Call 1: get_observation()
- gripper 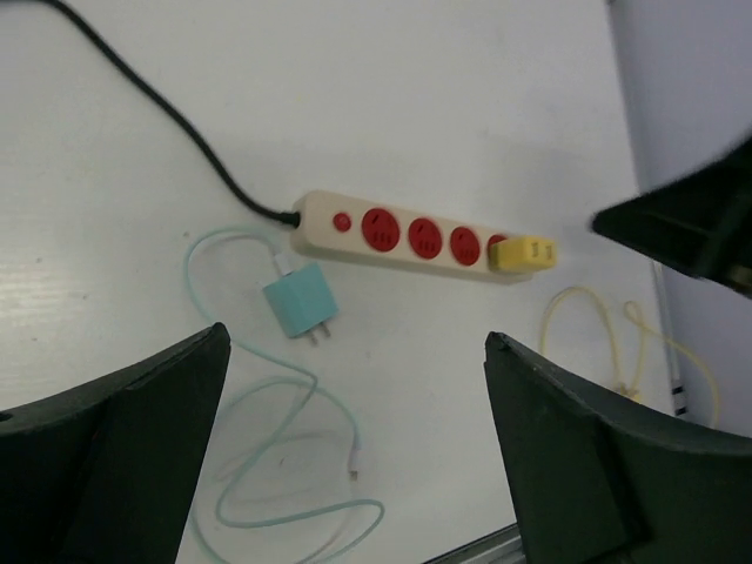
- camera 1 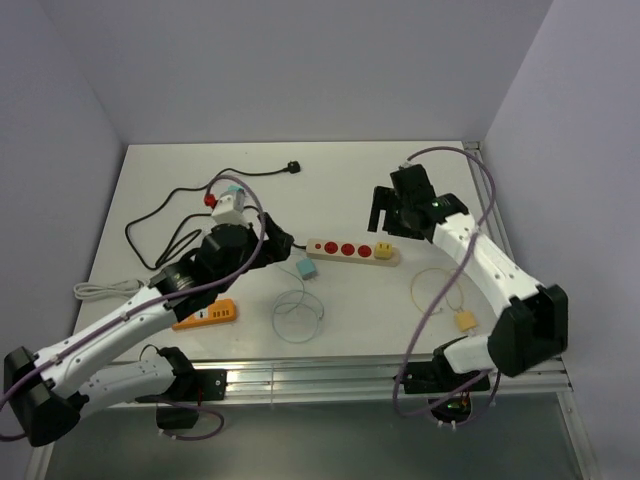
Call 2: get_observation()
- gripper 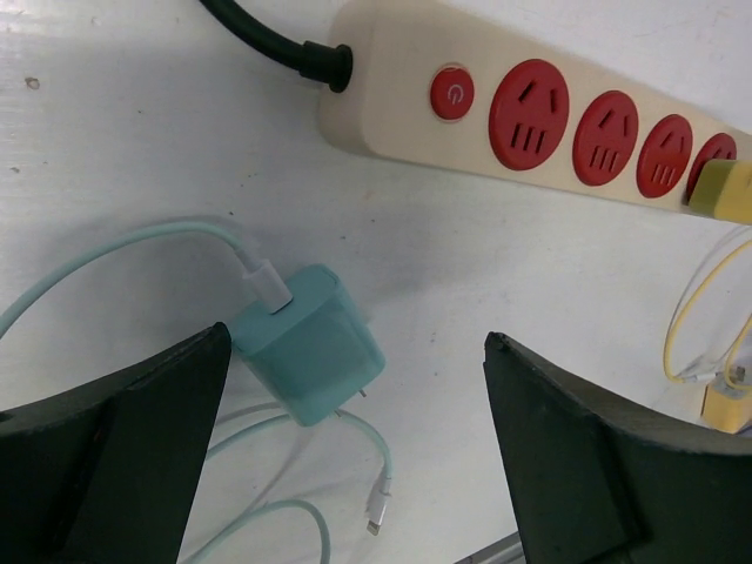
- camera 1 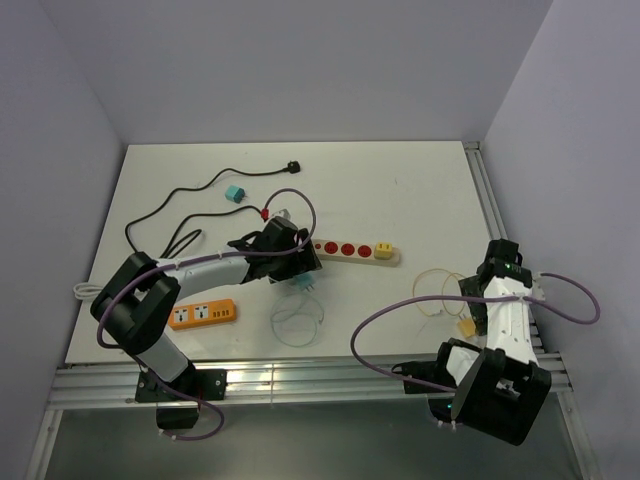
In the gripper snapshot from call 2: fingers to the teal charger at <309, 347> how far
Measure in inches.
Close to 0.7 inches.
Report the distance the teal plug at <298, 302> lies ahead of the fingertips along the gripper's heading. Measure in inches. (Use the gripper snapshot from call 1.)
4.8 inches or so.
